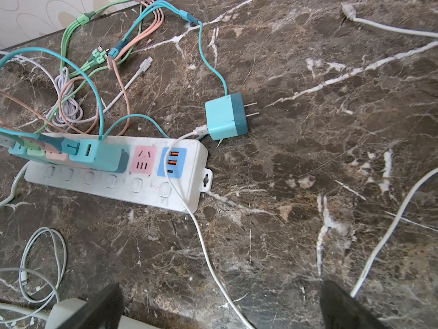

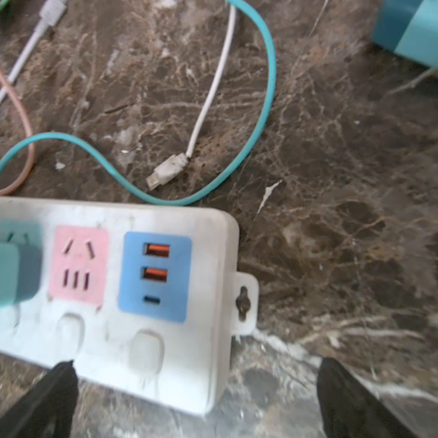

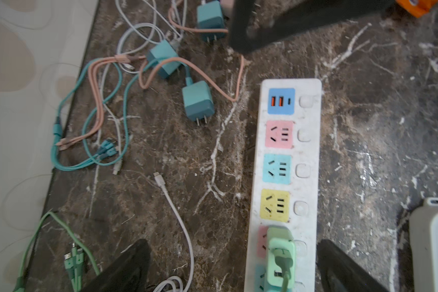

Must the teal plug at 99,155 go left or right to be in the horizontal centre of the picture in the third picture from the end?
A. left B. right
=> B
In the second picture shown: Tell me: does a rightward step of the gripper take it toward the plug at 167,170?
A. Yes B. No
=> B
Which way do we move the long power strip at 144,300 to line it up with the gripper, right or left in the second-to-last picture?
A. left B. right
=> B
